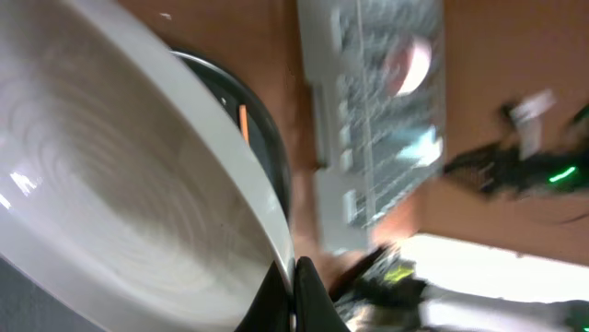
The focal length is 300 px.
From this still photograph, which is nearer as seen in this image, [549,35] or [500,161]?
[500,161]

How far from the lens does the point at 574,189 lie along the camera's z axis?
0.38 m

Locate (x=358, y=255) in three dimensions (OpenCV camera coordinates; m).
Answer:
(0.150, 0.211, 0.707)

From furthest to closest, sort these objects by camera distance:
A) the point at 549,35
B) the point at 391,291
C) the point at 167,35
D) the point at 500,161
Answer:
the point at 549,35
the point at 391,291
the point at 500,161
the point at 167,35

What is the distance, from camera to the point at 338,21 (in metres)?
0.45

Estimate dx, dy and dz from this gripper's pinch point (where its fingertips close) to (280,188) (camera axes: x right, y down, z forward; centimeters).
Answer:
(-2.1, -0.1, 35.7)

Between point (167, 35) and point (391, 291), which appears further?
point (391, 291)

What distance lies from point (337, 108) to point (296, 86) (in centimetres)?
7.5

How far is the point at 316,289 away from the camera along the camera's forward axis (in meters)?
0.07

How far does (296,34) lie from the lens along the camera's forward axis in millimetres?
478

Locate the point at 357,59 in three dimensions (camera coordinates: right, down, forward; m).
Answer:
(0.093, -0.159, 0.443)

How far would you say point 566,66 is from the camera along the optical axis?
0.75 metres

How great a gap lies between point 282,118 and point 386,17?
1.222 ft

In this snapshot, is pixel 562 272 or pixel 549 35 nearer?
pixel 549 35

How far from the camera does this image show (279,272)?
0.259 feet

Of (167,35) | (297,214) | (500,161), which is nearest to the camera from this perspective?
(167,35)

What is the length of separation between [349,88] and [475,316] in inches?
17.45

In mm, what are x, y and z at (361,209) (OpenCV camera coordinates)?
(112, 73, 507)

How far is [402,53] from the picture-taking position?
61.9 centimetres

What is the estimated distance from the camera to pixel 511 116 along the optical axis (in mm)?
407

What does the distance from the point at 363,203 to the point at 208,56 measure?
324 millimetres

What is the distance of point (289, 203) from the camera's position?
0.46 metres

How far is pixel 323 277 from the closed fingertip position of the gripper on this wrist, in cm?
53.0

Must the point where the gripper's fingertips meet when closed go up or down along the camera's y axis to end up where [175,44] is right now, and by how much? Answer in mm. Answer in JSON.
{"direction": "up", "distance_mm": 164}

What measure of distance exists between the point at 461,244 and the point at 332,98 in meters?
0.87

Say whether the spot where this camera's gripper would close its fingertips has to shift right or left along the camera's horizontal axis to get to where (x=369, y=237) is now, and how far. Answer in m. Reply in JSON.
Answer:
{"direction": "right", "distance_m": 0.128}

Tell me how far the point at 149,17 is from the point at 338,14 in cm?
26.6
